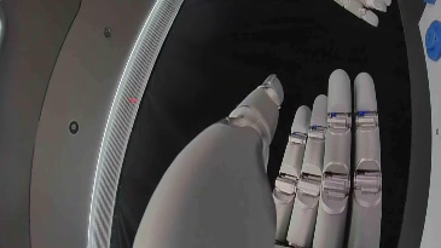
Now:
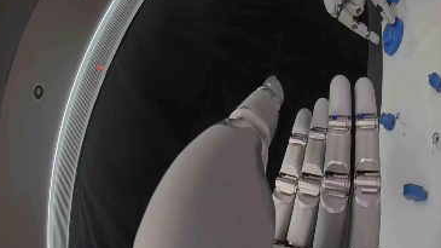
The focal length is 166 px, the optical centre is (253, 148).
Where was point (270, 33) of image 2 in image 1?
[299, 47]
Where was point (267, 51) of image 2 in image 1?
[299, 66]
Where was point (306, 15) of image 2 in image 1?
[333, 22]
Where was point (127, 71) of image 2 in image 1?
[159, 102]
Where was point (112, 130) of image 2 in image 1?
[148, 159]
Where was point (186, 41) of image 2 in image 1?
[215, 66]
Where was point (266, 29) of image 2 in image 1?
[295, 43]
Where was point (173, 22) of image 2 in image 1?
[199, 48]
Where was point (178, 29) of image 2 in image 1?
[205, 55]
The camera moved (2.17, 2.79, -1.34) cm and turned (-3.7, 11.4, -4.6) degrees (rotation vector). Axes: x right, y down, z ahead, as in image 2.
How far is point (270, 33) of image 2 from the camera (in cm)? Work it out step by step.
In image 1: (299, 47)
Lens distortion: too large to triangulate
Depth ~ 63.2 cm
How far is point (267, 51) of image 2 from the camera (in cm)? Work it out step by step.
In image 1: (299, 66)
Lens distortion: too large to triangulate
Depth ~ 62.1 cm
